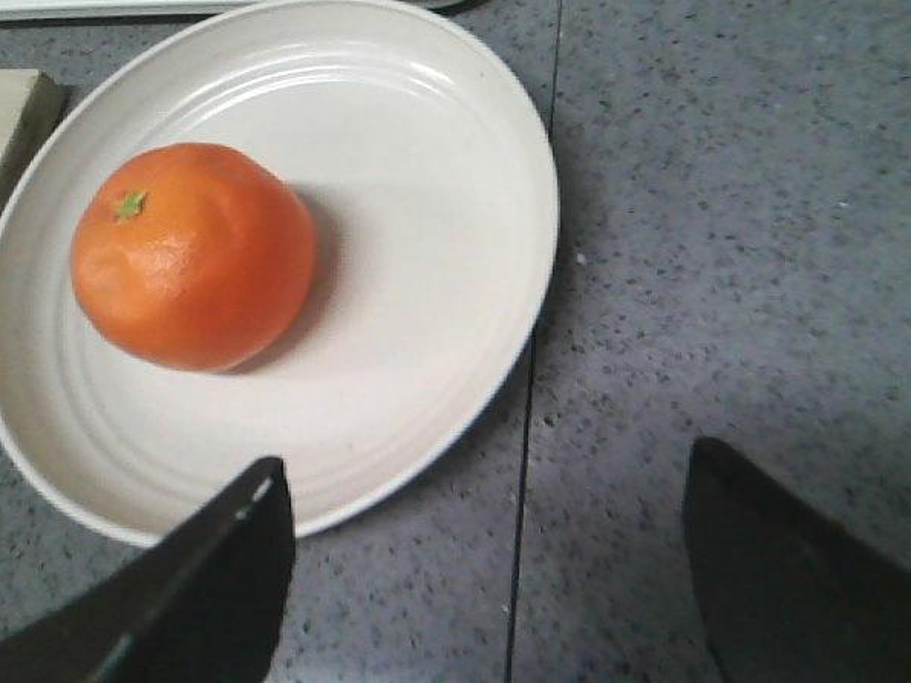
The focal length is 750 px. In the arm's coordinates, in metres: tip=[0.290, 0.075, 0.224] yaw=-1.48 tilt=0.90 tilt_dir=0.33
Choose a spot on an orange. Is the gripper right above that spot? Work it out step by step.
Orange: pixel (190, 254)
Going straight down, the gripper lands at: (604, 586)
Gap right in the image ~ -0.097 m
Gap up in the image ~ 0.086 m
Image right, in the arm's axes = (cos(yaw), sin(yaw)) = (cos(-1.48), sin(-1.48)) = (0.091, -0.996)
Image up, in the arm's axes = (-sin(yaw), cos(yaw)) = (0.996, 0.091)
Move = gap right * image right + gap up * image up = -0.097 * (0.091, -0.996) + 0.086 * (0.996, 0.091) = (0.077, 0.104) m
Goal = tip + move = (0.290, 0.075) + (0.077, 0.104) = (0.367, 0.179) m
Length of the move = sqrt(0.077**2 + 0.104**2) = 0.129 m
Lined up (within 0.02 m)? 0.129 >= 0.02, so no
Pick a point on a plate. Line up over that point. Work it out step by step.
Plate: pixel (412, 222)
Going straight down, the gripper lands at: (604, 586)
Gap right in the image ~ -0.053 m
Gap up in the image ~ 0.122 m
Image right, in the arm's axes = (cos(yaw), sin(yaw)) = (cos(-1.48), sin(-1.48)) = (0.091, -0.996)
Image up, in the arm's axes = (-sin(yaw), cos(yaw)) = (0.996, 0.091)
Move = gap right * image right + gap up * image up = -0.053 * (0.091, -0.996) + 0.122 * (0.996, 0.091) = (0.117, 0.064) m
Goal = tip + move = (0.290, 0.075) + (0.117, 0.064) = (0.407, 0.139) m
Length of the move = sqrt(0.117**2 + 0.064**2) = 0.133 m
Already lined up (within 0.02 m)? 0.133 >= 0.02, so no
